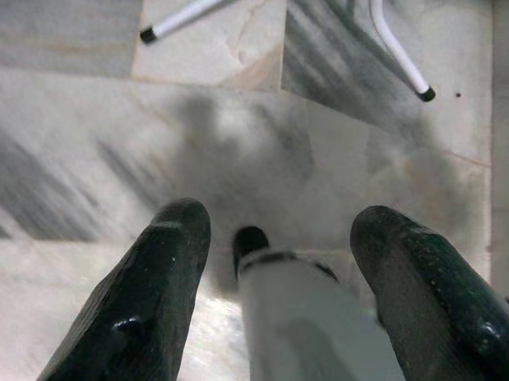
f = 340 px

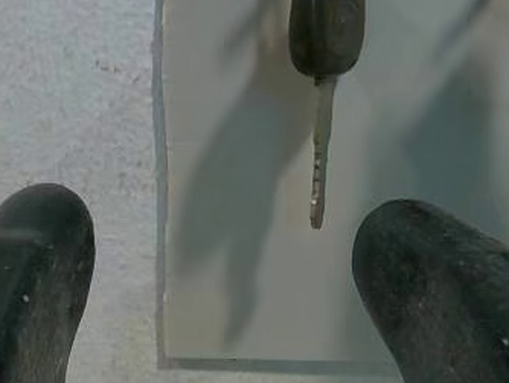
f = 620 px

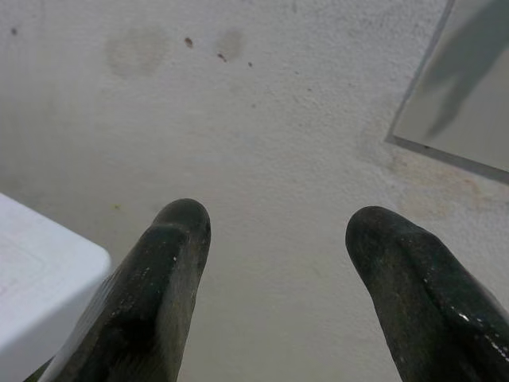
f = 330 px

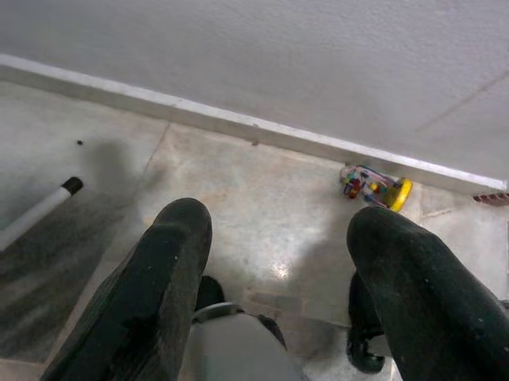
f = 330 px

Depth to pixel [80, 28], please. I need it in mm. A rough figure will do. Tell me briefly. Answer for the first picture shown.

I'd say 639 millimetres.

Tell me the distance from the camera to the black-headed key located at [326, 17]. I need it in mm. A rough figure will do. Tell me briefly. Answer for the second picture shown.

The black-headed key located at [326, 17] sits about 168 millimetres away.

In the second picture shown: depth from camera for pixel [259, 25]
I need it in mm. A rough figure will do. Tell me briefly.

I'd estimate 197 millimetres.

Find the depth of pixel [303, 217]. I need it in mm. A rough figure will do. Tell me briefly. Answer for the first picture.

About 655 millimetres from the camera.

